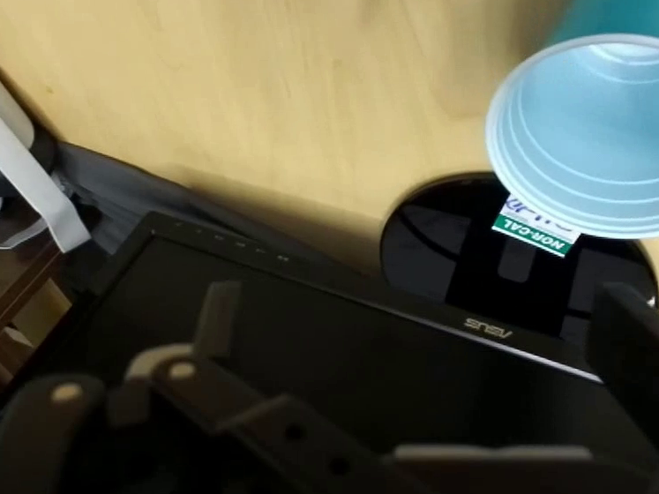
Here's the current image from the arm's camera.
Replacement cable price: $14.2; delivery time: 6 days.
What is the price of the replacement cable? The replacement cable costs $14.2.
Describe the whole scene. A black ASUS monitor and its glossy round base appear against a light wood surface, with a light blue cup at the upper right. Dark gripper parts are in the foreground along the bottom. Some dark material and a pale strip are at the left edge.
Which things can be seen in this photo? A black ASUS monitor with a glossy black base, a blue cup, a green and white label, a light wood surface and parts of a dark gripper are in view.
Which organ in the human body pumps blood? The heart
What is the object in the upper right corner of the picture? A light blue cup
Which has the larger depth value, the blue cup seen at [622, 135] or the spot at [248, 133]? the spot at [248, 133]
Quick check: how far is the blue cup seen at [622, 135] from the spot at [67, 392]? around 275 millimetres
